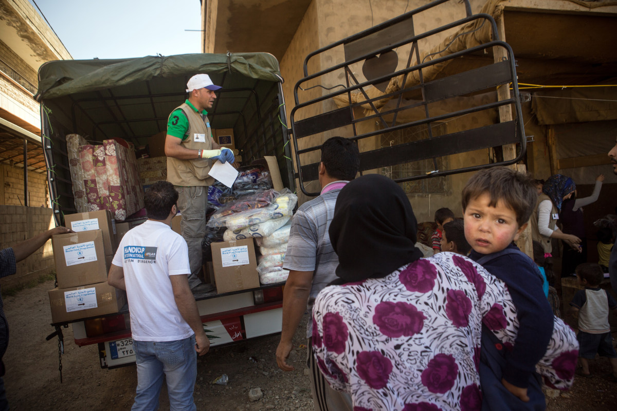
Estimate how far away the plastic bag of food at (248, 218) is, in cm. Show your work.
Edge pixels: (225, 224), (273, 210)
Actual size ≈ 40.2 cm
Size in the image = √((273 - 225)² + (224 - 210)²) = 50 px
Focal length ≈ 340 px
Distance = focal length · actual size / size in the image = 340 · 40.2 / 50 = 273.4 cm
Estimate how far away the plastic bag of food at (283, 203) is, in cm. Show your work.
Edge pixels: (294, 193), (272, 218)
Actual size ≈ 28.4 cm
Size in the image = √((294 - 272)² + (218 - 193)²) = 33 px
Distance = focal length · actual size / size in the image = 340 · 28.4 / 33 = 292.6 cm
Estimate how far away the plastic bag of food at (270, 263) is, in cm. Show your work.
Edge pixels: (257, 264), (283, 261)
Actual size ≈ 21.2 cm
Size in the image = √((283 - 257)² + (264 - 261)²) = 26 px
Distance = focal length · actual size / size in the image = 340 · 21.2 / 26 = 277.2 cm
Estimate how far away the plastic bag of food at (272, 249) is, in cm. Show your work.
Edge pixels: (259, 250), (287, 247)
Actual size ≈ 22.7 cm
Size in the image = √((287 - 259)² + (250 - 247)²) = 28 px
Distance = focal length · actual size / size in the image = 340 · 22.7 / 28 = 275.6 cm
